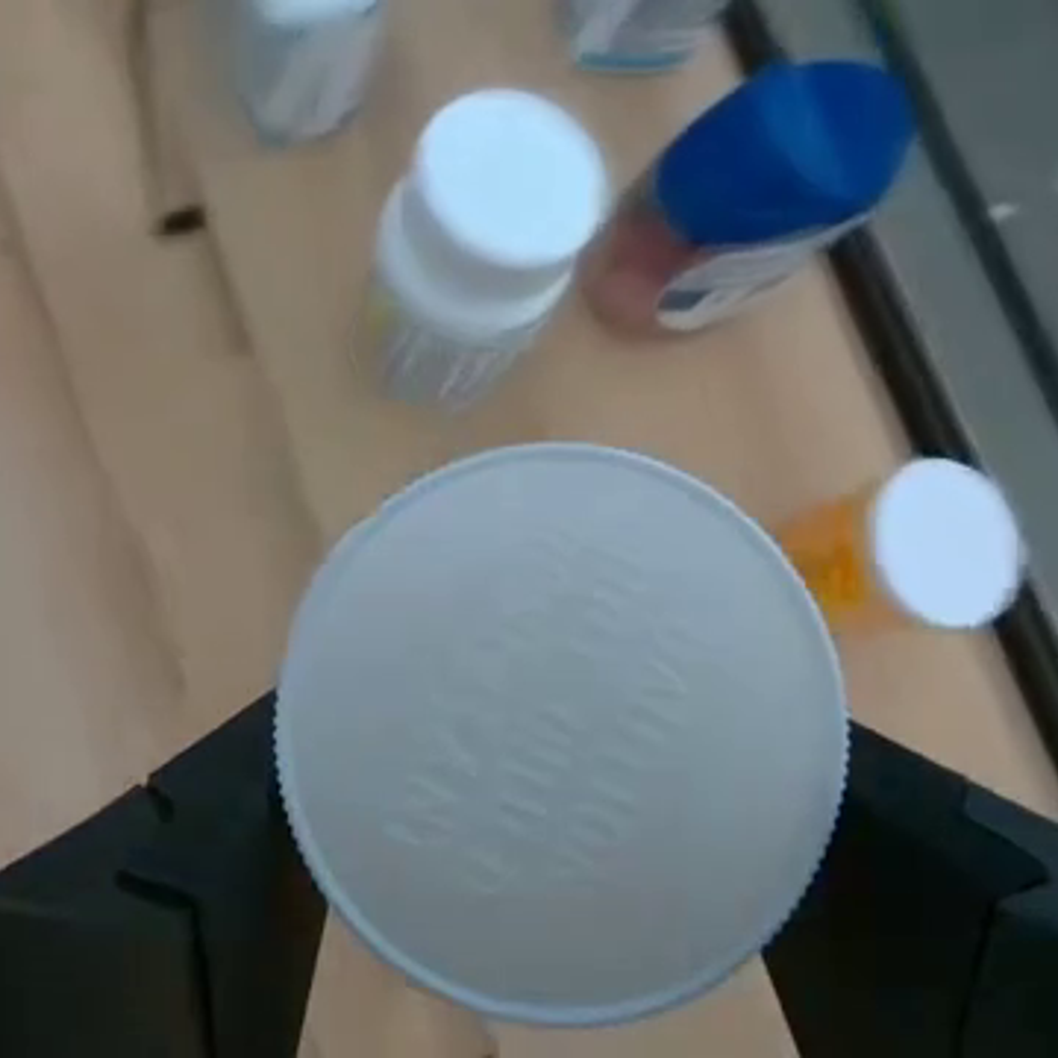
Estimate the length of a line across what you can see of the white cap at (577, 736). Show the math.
Real size ≈ 4.5 cm
Edges: (274, 736), (847, 736)
Size in the image = 847 - 274 = 573 px
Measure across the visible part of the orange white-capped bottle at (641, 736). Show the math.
Real size ≈ 4.5 cm
Edges: (274, 736), (847, 736)
Size in the image = 847 - 274 = 573 px
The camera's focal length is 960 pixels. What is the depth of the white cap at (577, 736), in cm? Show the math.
Depth = focal length · real size / size in the image = 960 · 4.5 / 573 = 7.5 cm
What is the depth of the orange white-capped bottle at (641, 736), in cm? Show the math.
Depth = focal length · real size / size in the image = 960 · 4.5 / 573 = 7.5 cm
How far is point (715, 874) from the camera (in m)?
0.07
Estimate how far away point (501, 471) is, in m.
0.08
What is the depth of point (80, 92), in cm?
44.5
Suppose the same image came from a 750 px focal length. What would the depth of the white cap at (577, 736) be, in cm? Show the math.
Depth = focal length · real size / size in the image = 750 · 4.5 / 573 = 5.9 cm
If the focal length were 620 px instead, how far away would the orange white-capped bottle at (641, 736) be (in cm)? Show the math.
Depth = focal length · real size / size in the image = 620 · 4.5 / 573 = 4.9 cm
